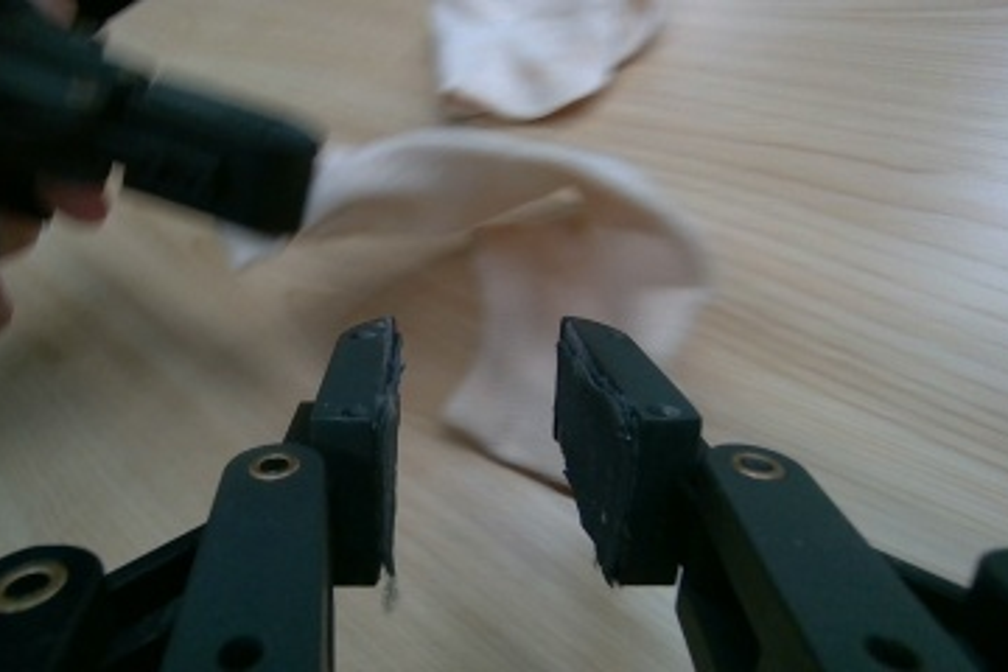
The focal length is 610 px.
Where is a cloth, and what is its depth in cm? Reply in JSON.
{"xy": [527, 51], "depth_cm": 23.0}
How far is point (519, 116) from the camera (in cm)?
22.6
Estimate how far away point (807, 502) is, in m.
0.06
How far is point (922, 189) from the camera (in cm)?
16.6
